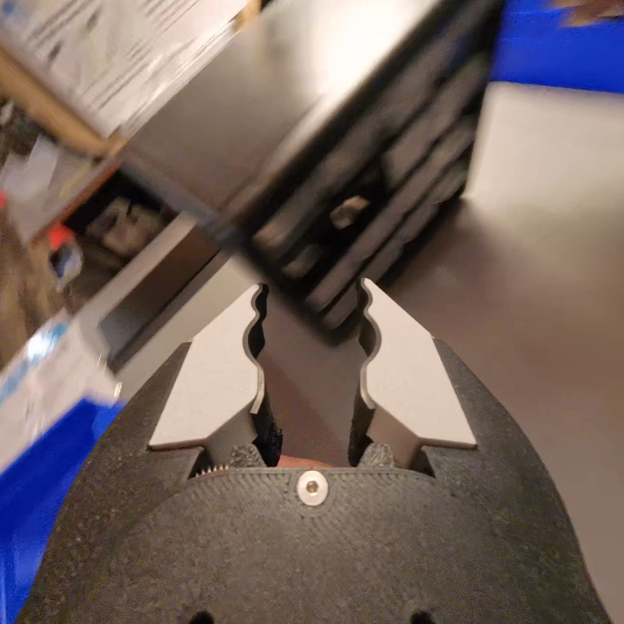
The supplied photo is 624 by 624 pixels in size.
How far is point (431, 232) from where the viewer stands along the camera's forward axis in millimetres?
317

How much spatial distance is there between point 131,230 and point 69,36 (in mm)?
2317

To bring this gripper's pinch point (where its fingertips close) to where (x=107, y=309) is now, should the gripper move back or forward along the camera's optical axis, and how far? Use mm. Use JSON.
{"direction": "forward", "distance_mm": 318}

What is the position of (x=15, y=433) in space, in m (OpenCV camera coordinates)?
(-0.472, 0.192, 0.416)

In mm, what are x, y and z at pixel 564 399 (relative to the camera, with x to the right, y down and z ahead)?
(217, 75, 225)

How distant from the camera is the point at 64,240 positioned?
168.5 cm

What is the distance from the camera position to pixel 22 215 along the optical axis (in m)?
1.30

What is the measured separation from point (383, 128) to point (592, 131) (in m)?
0.34

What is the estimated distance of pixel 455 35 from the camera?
0.16m

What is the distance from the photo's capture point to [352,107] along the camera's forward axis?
136 mm

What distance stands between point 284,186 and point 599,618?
0.508 ft

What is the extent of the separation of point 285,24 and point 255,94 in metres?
0.08

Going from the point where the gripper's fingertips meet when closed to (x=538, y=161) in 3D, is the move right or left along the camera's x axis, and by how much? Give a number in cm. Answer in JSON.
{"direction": "right", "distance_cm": 27.5}

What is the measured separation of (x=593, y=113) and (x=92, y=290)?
2.11 meters

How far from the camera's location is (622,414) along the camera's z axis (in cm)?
21.0

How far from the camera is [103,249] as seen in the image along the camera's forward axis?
5.517 feet

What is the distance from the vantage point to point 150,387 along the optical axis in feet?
0.25

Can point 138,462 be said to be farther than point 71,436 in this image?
No

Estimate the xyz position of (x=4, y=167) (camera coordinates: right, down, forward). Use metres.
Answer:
(-1.626, -0.761, 1.383)

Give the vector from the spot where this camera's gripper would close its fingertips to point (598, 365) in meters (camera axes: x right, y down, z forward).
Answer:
(0.248, 0.062, 0.074)

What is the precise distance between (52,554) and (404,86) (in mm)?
230

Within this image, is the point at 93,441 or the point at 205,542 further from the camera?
the point at 93,441

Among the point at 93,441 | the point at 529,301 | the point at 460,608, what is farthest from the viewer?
the point at 93,441

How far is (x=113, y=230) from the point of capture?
90.69 inches

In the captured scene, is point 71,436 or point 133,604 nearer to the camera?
point 133,604

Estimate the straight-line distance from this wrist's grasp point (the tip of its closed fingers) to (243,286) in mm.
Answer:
263

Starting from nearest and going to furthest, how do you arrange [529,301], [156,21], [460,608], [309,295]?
[460,608]
[309,295]
[529,301]
[156,21]
